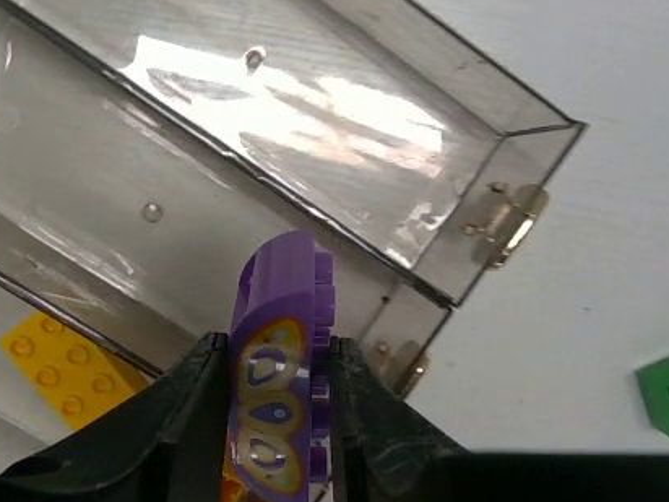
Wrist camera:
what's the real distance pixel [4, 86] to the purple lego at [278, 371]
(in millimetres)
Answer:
I'd say 203 millimetres.
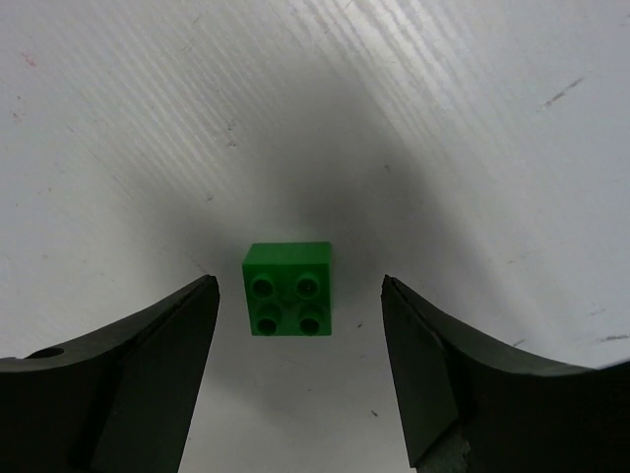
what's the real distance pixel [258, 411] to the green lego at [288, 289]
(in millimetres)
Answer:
I'd say 86 millimetres.
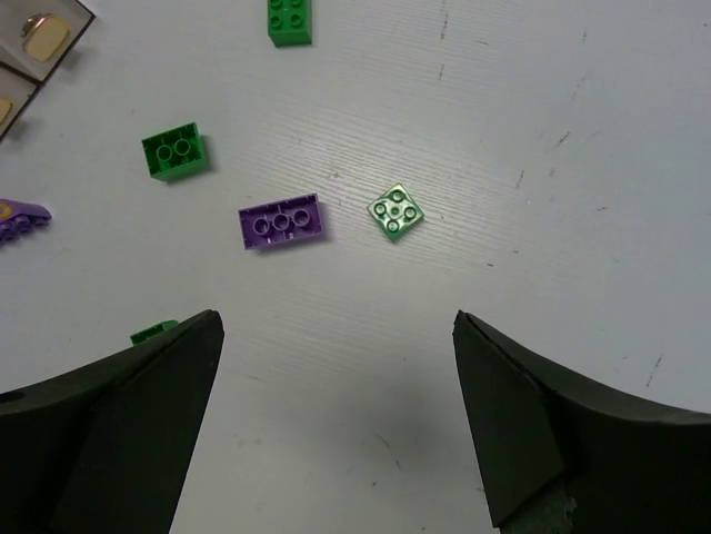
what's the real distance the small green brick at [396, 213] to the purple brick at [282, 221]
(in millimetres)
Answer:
I'd say 89 millimetres.
